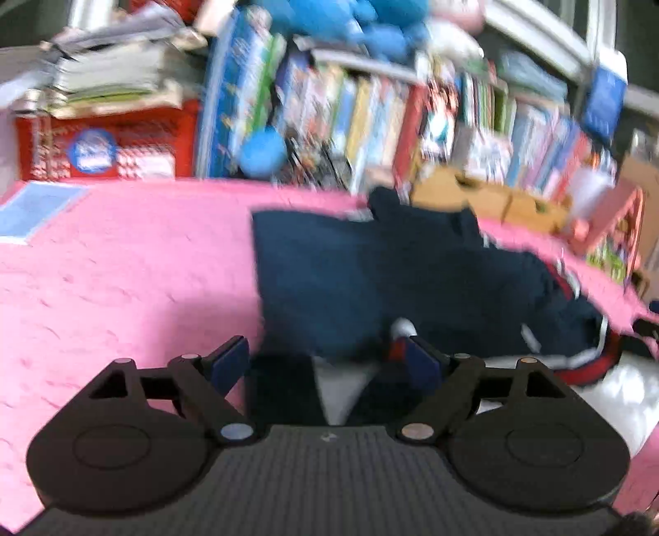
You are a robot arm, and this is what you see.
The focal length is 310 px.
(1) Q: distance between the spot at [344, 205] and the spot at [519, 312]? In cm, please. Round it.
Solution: Measured in 3D, the distance from the spot at [344, 205] to the spot at [519, 312] is 30 centimeters.
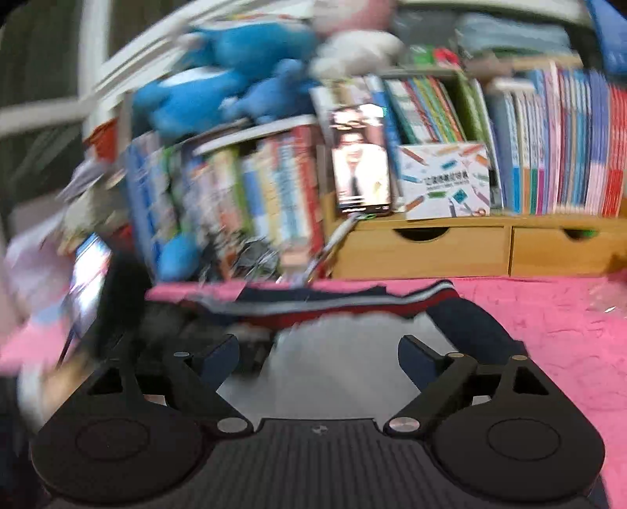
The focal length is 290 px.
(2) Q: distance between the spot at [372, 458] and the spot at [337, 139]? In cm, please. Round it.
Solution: Measured in 3D, the distance from the spot at [372, 458] to the spot at [337, 139] is 39 centimeters.
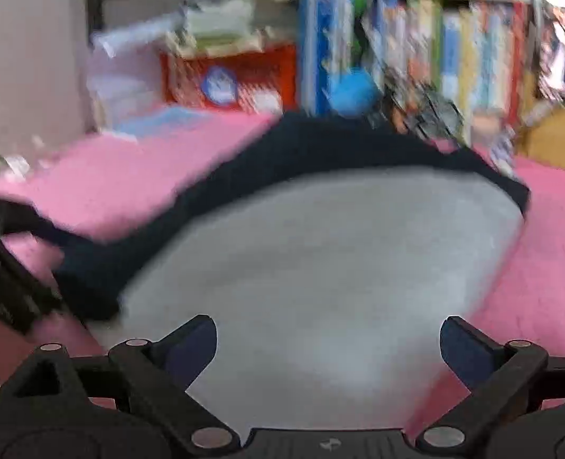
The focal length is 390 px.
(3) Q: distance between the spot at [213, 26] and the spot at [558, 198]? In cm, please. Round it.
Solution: Measured in 3D, the distance from the spot at [213, 26] to the spot at [558, 198] is 56 centimeters.
